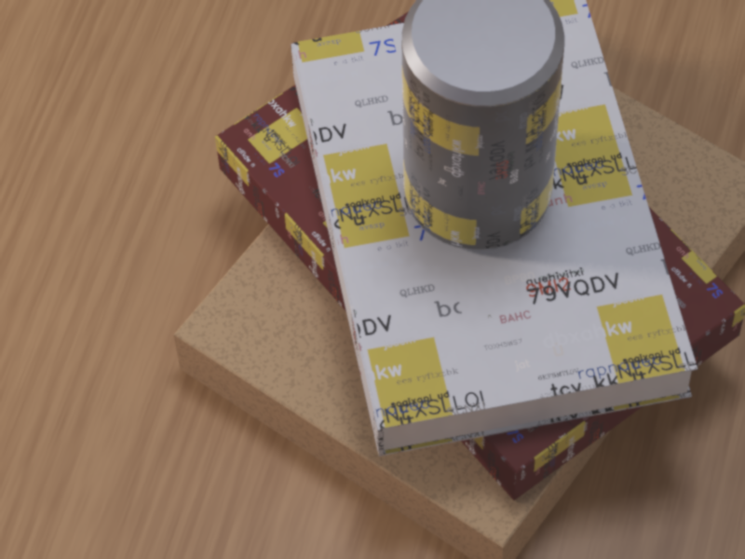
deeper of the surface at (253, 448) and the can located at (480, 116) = surface at (253, 448)
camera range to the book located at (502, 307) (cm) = 105
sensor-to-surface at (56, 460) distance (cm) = 112
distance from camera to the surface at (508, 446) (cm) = 105
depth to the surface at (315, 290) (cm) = 112
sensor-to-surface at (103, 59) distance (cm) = 123
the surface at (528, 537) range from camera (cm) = 109
